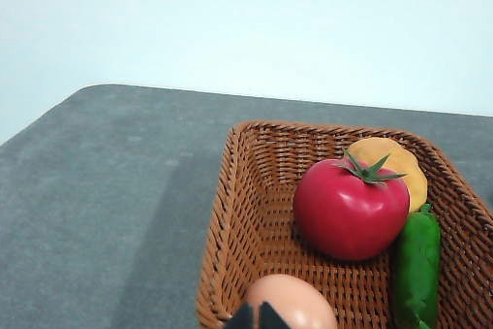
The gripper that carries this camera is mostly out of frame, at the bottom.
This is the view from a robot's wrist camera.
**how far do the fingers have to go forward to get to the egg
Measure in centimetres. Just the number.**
10.0

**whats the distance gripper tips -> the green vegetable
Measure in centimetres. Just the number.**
20.2

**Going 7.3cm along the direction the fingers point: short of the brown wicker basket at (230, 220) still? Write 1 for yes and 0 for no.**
1

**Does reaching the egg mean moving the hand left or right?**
right

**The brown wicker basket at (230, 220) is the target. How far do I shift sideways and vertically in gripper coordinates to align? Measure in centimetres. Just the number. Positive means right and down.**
-1.8, 3.4

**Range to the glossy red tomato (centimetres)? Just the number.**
29.5

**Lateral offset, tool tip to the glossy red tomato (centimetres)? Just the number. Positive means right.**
6.3

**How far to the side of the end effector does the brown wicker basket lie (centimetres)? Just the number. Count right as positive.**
-1.8

